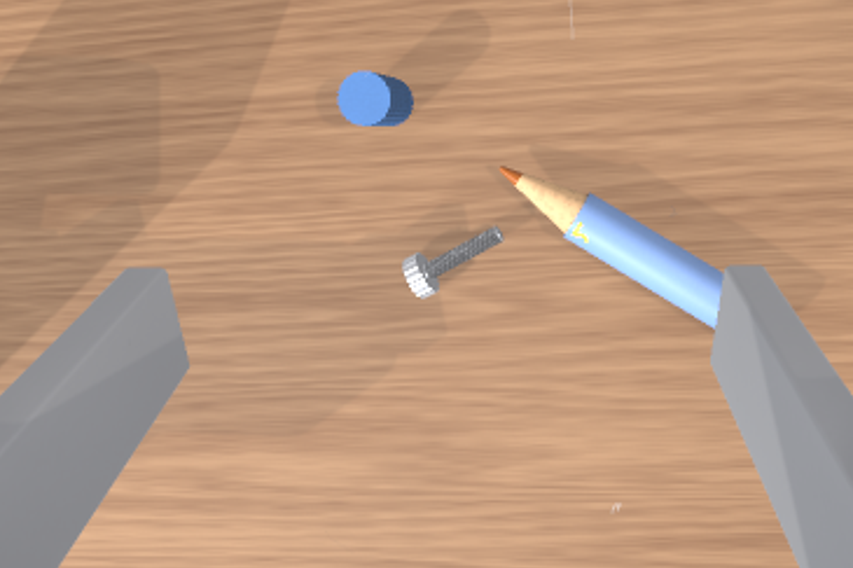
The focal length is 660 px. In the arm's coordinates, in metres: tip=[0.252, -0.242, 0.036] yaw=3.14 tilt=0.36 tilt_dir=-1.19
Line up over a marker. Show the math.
Marker: pixel (627, 246)
Where the gripper would land: (521, 223)
Offset right in the picture ~ 0.034 m
Offset up in the picture ~ -0.004 m
Picture right, in the arm's axes = (cos(yaw), sin(yaw)) = (cos(3.14), sin(3.14)) = (-1.000, 0.002)
Picture up, in the arm's axes = (-sin(yaw), cos(yaw)) = (-0.002, -1.000)
Move = offset right * picture right + offset up * picture up = 0.034 * (-1.000, 0.002) + (-0.004) * (-0.002, -1.000) = (-0.034, 0.004) m
Target = tip + move = (0.252, -0.242) + (-0.034, 0.004) = (0.218, -0.238) m
Distance to move = sqrt((-0.034)**2 + 0.004**2) = 0.034 m
Already lined up (within 0.02 m)? 0.034 >= 0.02, so no
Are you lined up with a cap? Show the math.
Cap: pixel (375, 99)
Where the gripper would land: (521, 223)
Offset right in the picture ~ -0.040 m
Offset up in the picture ~ 0.040 m
Picture right, in the arm's axes = (cos(yaw), sin(yaw)) = (cos(3.14), sin(3.14)) = (-1.000, 0.002)
Picture up, in the arm's axes = (-sin(yaw), cos(yaw)) = (-0.002, -1.000)
Move = offset right * picture right + offset up * picture up = -0.040 * (-1.000, 0.002) + 0.040 * (-0.002, -1.000) = (0.040, -0.040) m
Target = tip + move = (0.252, -0.242) + (0.040, -0.040) = (0.292, -0.282) m
Distance to move = sqrt(0.040**2 + (-0.040)**2) = 0.057 m
Lined up (within 0.02 m)? 0.057 >= 0.02, so no
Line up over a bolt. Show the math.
Bolt: pixel (445, 262)
Where the gripper would land: (521, 223)
Offset right in the picture ~ -0.024 m
Offset up in the picture ~ -0.012 m
Picture right, in the arm's axes = (cos(yaw), sin(yaw)) = (cos(3.14), sin(3.14)) = (-1.000, 0.002)
Picture up, in the arm's axes = (-sin(yaw), cos(yaw)) = (-0.002, -1.000)
Move = offset right * picture right + offset up * picture up = -0.024 * (-1.000, 0.002) + (-0.012) * (-0.002, -1.000) = (0.024, 0.012) m
Target = tip + move = (0.252, -0.242) + (0.024, 0.012) = (0.276, -0.230) m
Distance to move = sqrt(0.024**2 + 0.012**2) = 0.027 m
Already lined up (within 0.02 m)? 0.027 >= 0.02, so no
